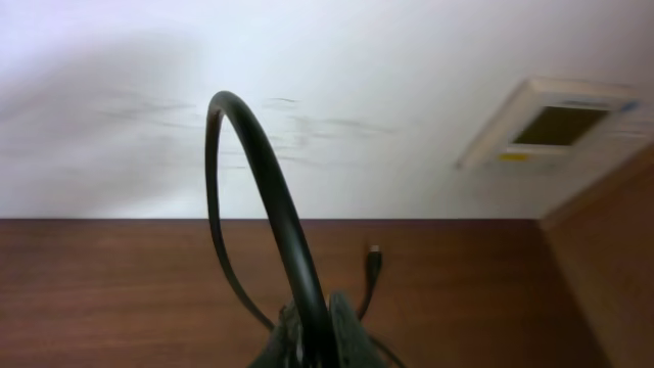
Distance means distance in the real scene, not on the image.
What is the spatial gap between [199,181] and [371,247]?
9.63 inches

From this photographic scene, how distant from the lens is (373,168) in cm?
38.6

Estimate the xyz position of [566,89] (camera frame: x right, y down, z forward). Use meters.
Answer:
(0.223, -0.086, 0.302)

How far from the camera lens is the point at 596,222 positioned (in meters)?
0.471

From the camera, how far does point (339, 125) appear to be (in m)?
0.322

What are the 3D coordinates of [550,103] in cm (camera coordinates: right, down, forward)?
(21.3, -7.5, 30.9)

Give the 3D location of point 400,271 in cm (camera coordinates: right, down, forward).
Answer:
(10.4, 12.1, 45.4)

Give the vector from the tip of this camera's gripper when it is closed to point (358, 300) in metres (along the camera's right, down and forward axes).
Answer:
(0.043, 0.113, 0.324)

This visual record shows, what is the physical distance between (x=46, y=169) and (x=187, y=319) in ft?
0.694

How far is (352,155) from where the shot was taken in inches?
14.33

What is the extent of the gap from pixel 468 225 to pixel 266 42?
16.78 inches

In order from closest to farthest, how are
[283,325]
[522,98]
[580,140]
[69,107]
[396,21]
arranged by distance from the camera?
[283,325] → [396,21] → [69,107] → [522,98] → [580,140]

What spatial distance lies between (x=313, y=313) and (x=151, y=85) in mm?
257

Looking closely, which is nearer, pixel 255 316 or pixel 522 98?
pixel 522 98

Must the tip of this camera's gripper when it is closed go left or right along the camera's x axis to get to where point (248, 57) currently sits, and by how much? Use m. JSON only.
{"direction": "left", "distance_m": 0.057}

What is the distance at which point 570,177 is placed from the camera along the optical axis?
0.451 meters

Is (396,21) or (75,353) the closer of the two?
(396,21)

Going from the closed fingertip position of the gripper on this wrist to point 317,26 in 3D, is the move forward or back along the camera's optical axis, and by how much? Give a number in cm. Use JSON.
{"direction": "forward", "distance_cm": 14.2}

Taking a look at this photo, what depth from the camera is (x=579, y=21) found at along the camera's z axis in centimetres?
25.5

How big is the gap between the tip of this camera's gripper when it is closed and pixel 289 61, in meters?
0.210

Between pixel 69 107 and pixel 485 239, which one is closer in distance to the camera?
pixel 69 107

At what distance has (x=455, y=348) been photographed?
408 mm

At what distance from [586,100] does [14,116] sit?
19.91 inches

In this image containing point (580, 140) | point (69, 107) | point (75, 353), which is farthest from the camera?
point (580, 140)

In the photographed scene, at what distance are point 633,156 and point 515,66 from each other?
272mm

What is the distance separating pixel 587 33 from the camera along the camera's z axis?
0.265 metres

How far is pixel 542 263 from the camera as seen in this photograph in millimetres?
510
